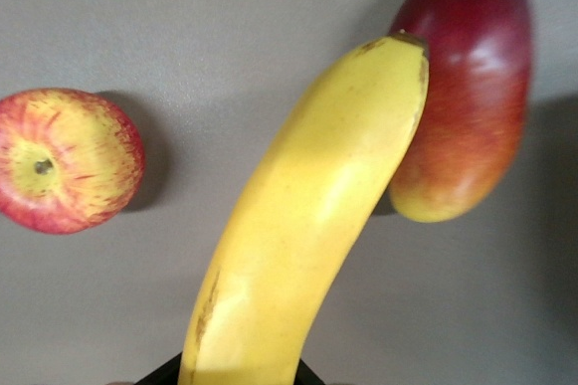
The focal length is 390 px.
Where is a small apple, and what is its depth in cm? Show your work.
Location: (56, 160)
Opposite edges: (58, 89), (58, 233)
Size in pixels = 233 − 89 = 144 px
Actual size ≈ 6.7 cm
Depth = focal length × actual size / size in pixels = 390 × 6.7 / 144 = 18.1 cm
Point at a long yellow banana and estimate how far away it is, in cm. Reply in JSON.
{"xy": [289, 256], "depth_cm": 10.6}
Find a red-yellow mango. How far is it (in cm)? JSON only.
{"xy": [464, 106], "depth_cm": 16.6}
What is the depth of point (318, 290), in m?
0.113
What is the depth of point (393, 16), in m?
0.205
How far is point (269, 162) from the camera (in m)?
0.112
